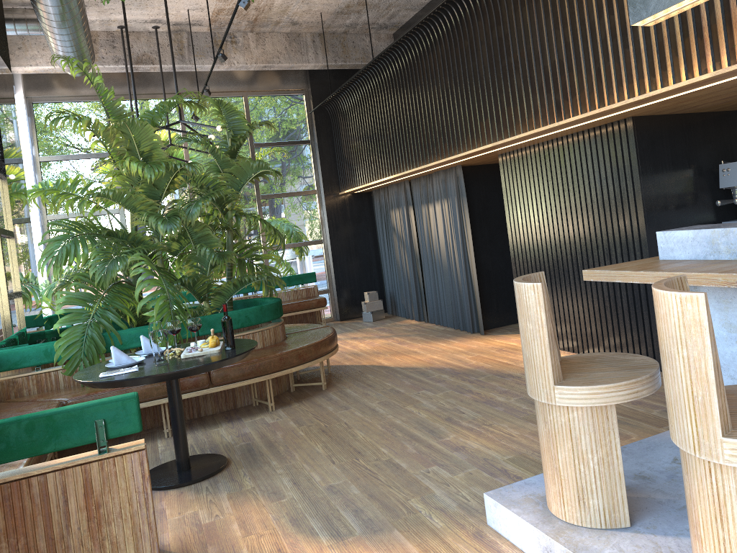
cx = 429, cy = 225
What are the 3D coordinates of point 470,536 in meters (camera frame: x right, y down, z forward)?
(0.18, 1.38, 2.83)

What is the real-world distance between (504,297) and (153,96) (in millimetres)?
5900

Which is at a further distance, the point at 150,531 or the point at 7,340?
the point at 7,340

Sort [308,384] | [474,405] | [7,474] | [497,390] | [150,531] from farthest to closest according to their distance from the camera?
[308,384] → [497,390] → [474,405] → [150,531] → [7,474]

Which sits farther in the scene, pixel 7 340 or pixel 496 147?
pixel 496 147

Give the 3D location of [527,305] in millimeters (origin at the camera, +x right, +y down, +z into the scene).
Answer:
(394, 321, 2554)

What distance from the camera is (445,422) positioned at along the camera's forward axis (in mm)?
4471

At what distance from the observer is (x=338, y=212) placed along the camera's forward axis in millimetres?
10324

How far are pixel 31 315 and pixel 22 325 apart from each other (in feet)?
1.11

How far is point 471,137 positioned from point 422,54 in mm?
1421

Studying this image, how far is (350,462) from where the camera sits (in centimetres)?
392

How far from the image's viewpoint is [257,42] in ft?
30.4

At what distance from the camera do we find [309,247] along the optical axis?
1033 centimetres

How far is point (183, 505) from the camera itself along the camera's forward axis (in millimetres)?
3584

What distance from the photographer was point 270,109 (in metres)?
10.2

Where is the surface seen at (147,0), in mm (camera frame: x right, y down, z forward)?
(-3359, -2680, 7613)

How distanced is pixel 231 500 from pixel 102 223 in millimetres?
6743

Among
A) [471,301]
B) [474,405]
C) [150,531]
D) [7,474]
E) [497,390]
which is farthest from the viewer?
[471,301]

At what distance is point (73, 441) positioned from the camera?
258 centimetres

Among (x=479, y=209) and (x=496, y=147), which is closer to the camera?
(x=496, y=147)

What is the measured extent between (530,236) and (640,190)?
164cm

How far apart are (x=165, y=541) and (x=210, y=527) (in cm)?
22

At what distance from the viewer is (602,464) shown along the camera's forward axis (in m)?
2.45
